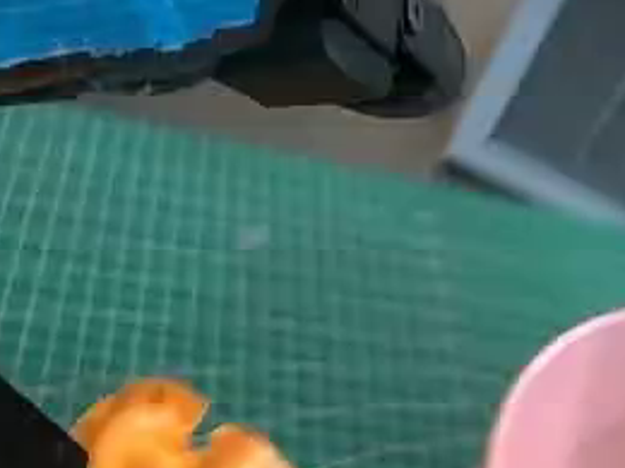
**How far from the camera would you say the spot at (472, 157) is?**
5 feet.

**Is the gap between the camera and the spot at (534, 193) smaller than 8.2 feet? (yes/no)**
Yes.

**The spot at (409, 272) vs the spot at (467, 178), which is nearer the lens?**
The spot at (409, 272).

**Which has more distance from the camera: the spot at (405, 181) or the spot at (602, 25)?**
The spot at (602, 25).

